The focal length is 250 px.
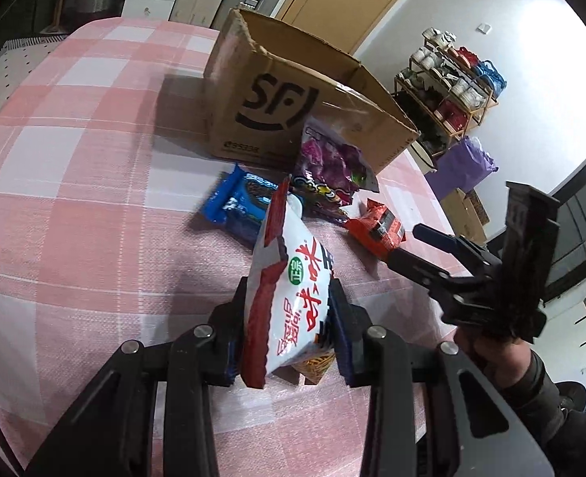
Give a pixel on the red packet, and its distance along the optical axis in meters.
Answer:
[378,230], 0.243 meters

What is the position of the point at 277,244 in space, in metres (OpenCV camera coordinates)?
(-0.006, 0.002, 0.095)

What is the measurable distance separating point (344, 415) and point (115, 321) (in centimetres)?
18.7

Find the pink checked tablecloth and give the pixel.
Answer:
(76, 194)

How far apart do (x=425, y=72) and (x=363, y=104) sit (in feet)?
8.535

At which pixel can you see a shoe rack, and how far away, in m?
[450,85], 1.596 m

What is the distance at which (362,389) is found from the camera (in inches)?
7.34

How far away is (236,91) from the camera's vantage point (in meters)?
0.174

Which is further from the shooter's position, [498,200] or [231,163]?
[498,200]

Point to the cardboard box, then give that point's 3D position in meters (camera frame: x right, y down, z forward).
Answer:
(289, 101), at (-0.003, -0.120, 0.195)

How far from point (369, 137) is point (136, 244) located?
0.247m

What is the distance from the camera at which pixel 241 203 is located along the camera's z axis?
7.28 inches

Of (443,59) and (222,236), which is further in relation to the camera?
(443,59)

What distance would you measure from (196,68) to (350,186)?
29.5 centimetres

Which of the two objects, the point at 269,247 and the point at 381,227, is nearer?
the point at 269,247

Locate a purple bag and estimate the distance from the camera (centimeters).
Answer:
(464,166), 160.5 centimeters

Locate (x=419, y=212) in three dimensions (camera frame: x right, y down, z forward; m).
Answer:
(0.225, -0.044, 0.399)

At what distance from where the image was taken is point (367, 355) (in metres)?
0.073

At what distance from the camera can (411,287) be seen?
0.945 feet

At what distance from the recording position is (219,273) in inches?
6.99

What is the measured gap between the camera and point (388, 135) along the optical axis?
0.248m

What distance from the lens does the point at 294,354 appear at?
0.082m
